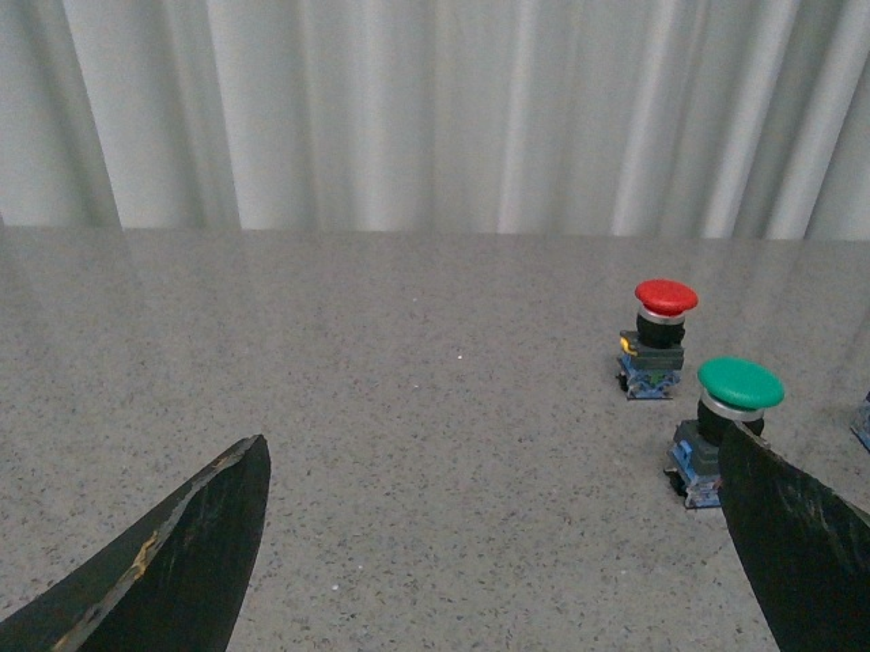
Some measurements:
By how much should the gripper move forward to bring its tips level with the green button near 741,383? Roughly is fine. Roughly 14 centimeters.
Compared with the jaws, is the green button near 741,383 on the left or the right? Right.
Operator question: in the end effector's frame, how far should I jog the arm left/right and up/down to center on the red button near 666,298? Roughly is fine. 14 centimeters to the right, 8 centimeters down.
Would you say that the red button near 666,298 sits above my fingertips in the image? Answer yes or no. Yes.
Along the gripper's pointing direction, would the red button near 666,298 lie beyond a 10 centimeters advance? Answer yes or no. Yes.
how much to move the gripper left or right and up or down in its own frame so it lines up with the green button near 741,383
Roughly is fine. 14 centimeters to the right, 8 centimeters down.
